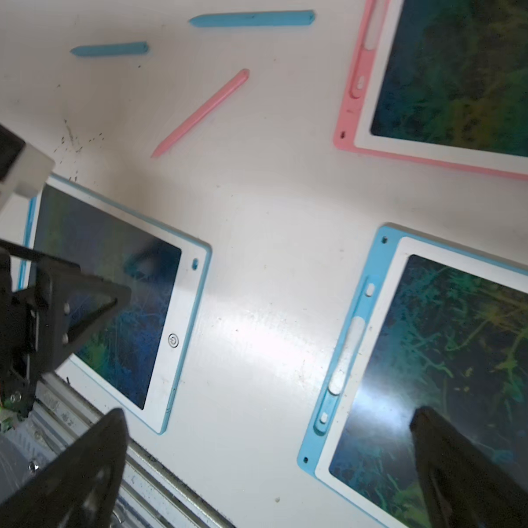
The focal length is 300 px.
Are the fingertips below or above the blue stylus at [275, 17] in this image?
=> Below
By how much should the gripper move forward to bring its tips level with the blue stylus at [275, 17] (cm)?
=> Approx. 22.7 centimetres
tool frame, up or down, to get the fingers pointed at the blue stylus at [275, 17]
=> Up
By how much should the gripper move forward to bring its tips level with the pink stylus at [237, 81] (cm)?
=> Approx. 22.3 centimetres
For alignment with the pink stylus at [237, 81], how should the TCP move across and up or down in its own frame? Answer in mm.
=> Left: 24 millimetres; up: 102 millimetres
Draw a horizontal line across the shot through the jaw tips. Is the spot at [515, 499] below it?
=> Yes
